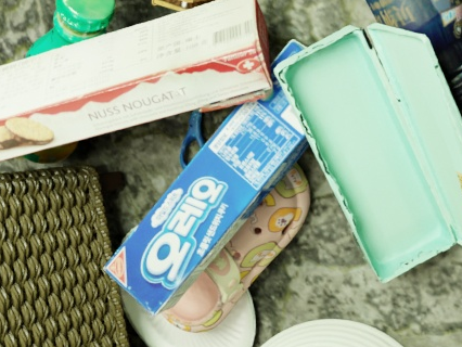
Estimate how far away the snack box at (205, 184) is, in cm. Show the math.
Edge pixels: (290, 104), (130, 296)
True span ~ 18.7 cm
Apparent span = sqrt((290 - 130)**2 + (296 - 104)**2) = 250 px
Focal length ~ 1000 px
Distance from the camera = focal length * true span / apparent span = 1000 * 18.7 / 250 = 74.8 cm
